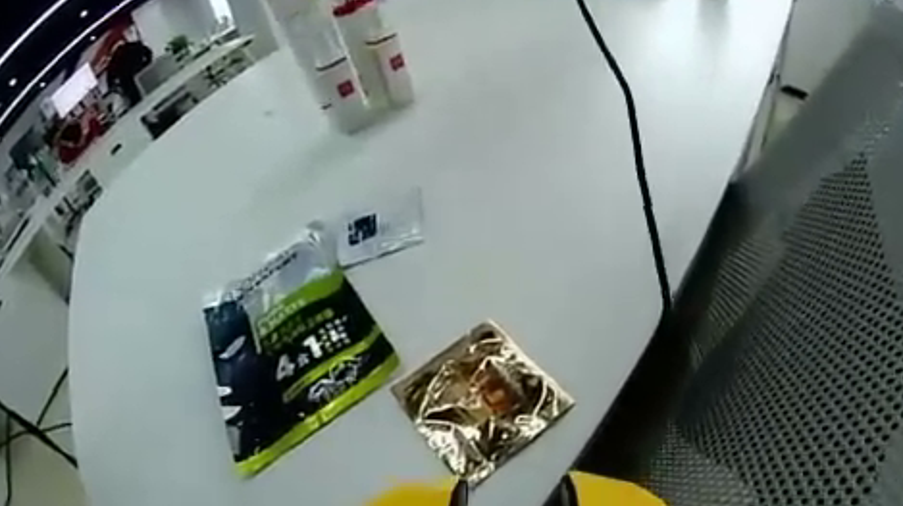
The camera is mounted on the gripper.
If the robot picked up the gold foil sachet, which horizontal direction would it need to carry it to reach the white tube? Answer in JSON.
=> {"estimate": "left"}
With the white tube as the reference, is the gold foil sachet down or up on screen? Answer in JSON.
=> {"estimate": "down"}
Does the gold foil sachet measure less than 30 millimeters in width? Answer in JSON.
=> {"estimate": false}
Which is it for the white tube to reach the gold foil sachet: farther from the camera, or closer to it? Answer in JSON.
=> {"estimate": "closer"}
